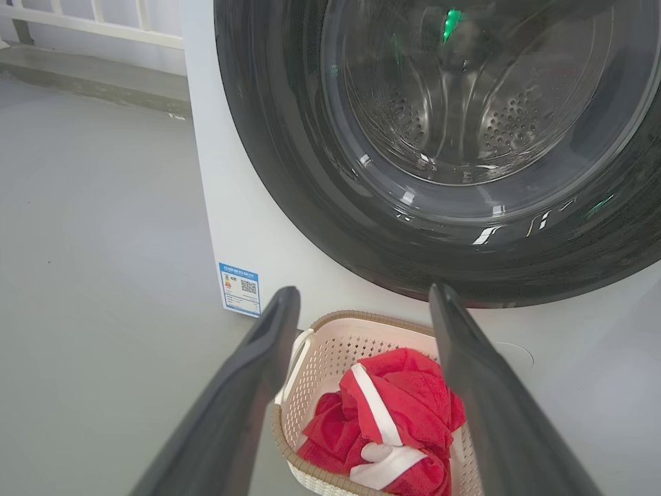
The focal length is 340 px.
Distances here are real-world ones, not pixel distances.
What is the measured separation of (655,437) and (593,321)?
43.4 centimetres

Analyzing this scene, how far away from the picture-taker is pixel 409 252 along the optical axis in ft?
1.465

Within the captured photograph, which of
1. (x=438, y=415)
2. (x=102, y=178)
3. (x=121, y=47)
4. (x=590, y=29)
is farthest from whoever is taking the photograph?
(x=121, y=47)

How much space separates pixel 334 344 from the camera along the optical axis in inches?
20.44

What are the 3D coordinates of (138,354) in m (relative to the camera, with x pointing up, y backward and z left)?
(-0.166, -0.537, 0.298)

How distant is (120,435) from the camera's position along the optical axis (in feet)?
1.480

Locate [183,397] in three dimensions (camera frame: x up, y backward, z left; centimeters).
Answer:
(-21.9, -49.7, 21.4)

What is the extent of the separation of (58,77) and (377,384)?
4.770ft

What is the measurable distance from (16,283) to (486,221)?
2.496 feet

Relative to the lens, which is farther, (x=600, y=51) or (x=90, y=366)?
(x=90, y=366)

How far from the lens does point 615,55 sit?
292 mm

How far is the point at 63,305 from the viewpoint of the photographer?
58.1 cm

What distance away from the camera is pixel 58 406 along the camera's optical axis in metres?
0.465

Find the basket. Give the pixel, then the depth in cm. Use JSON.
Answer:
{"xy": [336, 331], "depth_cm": 50.9}

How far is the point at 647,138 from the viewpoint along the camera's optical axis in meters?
0.298

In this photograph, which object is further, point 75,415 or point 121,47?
point 121,47

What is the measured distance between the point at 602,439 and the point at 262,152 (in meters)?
0.762

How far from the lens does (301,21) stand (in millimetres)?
328

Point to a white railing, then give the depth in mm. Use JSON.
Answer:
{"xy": [96, 21], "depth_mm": 1230}
